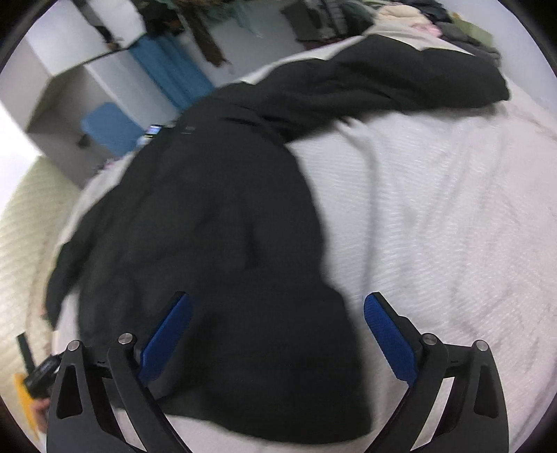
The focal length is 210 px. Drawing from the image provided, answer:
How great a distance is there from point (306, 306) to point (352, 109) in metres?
0.226

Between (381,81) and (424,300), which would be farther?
(381,81)

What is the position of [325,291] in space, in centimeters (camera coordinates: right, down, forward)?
(3.8, 4.5, 15.7)

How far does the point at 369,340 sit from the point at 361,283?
0.161 feet

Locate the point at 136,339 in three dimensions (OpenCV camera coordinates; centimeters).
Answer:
(-5.9, 4.4, 6.7)

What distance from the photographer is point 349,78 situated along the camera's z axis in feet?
0.662

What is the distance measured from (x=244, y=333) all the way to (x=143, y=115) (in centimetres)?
171.8

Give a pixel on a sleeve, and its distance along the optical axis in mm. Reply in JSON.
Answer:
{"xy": [400, 84], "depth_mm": 182}

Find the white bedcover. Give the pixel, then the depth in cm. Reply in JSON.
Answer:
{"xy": [435, 227], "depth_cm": 15.9}

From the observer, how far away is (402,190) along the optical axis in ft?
0.625

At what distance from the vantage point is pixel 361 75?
194 mm

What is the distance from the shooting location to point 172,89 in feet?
5.042

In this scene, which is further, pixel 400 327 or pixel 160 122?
pixel 160 122

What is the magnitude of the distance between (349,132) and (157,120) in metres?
1.710

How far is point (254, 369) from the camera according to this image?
0.109 m

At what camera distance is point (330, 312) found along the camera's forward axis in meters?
0.144

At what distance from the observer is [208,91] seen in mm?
1704

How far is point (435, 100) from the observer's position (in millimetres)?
181

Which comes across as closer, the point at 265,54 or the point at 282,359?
the point at 282,359
